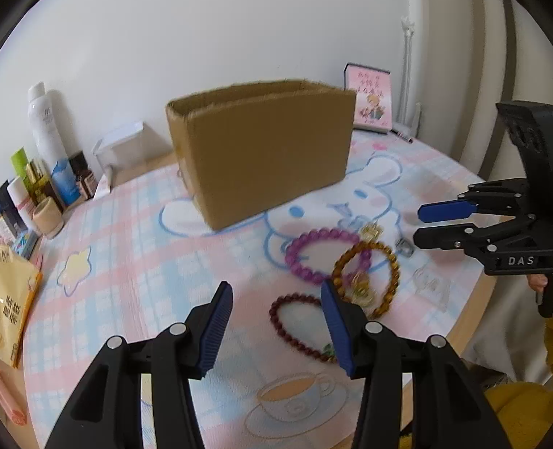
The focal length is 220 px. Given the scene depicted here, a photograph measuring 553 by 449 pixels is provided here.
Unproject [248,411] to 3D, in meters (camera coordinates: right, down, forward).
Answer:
(-0.017, 0.110, 0.096)

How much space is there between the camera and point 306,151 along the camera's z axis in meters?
0.208

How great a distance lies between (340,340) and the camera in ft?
0.261

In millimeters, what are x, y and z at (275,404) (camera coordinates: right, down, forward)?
(-1, 106, 100)

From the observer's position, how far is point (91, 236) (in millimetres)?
204

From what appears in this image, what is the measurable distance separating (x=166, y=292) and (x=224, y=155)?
118 millimetres

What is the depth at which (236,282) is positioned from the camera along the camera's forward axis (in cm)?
16.7

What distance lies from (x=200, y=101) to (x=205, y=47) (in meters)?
0.226

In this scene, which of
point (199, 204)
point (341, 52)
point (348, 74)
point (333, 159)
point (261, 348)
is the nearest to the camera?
point (261, 348)

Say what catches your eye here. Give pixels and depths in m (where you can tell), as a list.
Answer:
- amber bead bracelet (369, 276)
- silver ring (405, 246)
- dark red bead bracelet (300, 327)
- open cardboard box (260, 146): 0.176 m
- purple bead bracelet (325, 254)
- yellow packet (10, 298)

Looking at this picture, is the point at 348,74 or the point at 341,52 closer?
the point at 348,74

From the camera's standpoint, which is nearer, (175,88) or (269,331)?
(269,331)

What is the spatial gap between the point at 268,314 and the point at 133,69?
16.96 inches

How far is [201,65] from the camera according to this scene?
0.321 m

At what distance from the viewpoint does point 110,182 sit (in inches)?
11.57

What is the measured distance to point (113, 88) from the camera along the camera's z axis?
0.256 metres

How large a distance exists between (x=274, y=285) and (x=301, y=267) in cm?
2.5

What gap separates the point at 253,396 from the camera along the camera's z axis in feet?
0.340
